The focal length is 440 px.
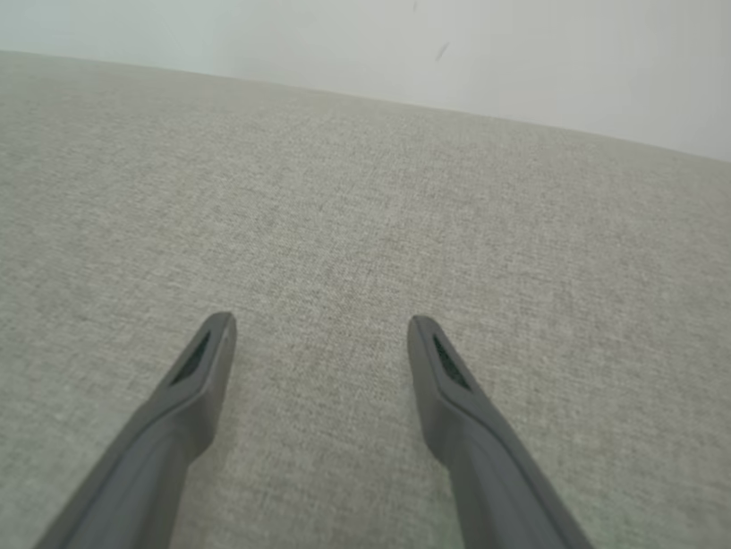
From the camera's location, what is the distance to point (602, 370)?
0.127m

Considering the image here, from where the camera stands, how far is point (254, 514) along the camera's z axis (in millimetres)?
88

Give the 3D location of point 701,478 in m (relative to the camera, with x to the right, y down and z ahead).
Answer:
(0.078, 0.048, 0.108)

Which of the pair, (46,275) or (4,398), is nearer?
(4,398)

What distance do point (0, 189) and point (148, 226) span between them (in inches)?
2.69

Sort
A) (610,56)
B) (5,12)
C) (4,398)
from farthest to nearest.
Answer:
(5,12)
(610,56)
(4,398)

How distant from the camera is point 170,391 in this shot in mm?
78

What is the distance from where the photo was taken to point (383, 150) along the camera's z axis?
0.682 feet

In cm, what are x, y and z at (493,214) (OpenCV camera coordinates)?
(4.9, -2.3, 17.5)

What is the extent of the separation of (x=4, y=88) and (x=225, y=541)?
0.285 m

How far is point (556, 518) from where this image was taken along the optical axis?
0.206 ft

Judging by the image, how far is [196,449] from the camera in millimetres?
81

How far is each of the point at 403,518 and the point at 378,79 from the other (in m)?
0.454

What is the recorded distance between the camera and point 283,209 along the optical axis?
160 mm

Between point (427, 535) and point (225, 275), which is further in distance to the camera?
point (225, 275)

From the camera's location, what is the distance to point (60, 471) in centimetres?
8.9

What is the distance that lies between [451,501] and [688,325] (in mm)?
102

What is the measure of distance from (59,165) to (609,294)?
0.698 feet

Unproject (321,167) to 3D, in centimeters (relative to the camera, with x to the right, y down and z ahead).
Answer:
(-1.9, -4.6, 18.8)

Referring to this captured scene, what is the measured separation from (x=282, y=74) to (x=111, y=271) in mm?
419

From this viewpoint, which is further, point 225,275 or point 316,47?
point 316,47

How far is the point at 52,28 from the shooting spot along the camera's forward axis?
1.697 ft

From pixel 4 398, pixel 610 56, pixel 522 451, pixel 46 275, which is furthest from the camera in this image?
pixel 610 56
